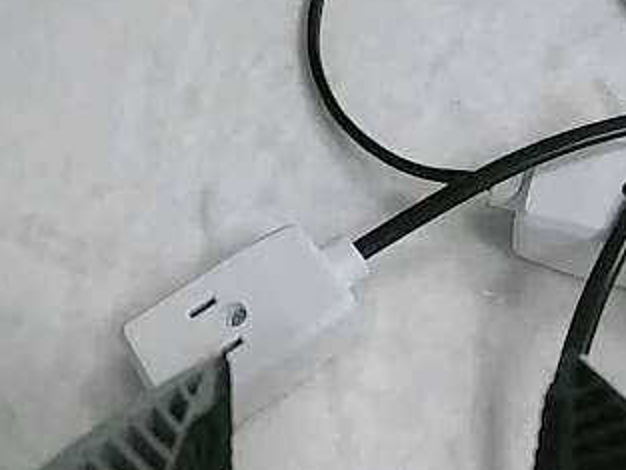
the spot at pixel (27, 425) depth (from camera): 7.5 inches
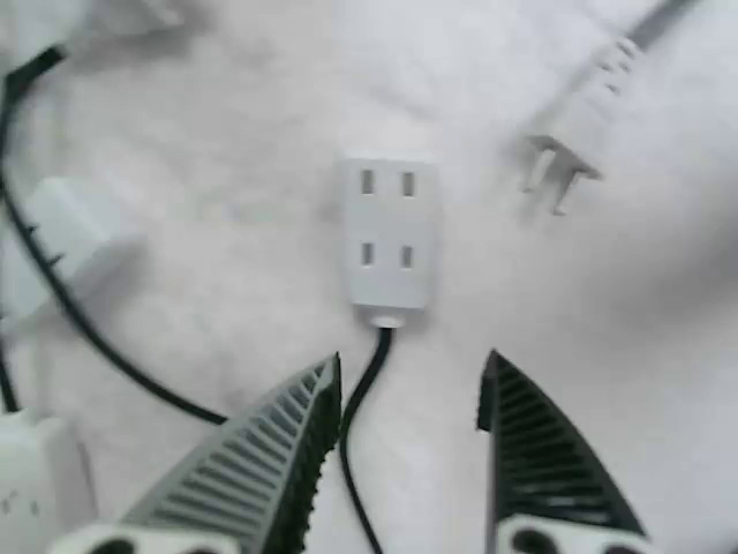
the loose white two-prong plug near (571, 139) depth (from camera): 5.9 inches
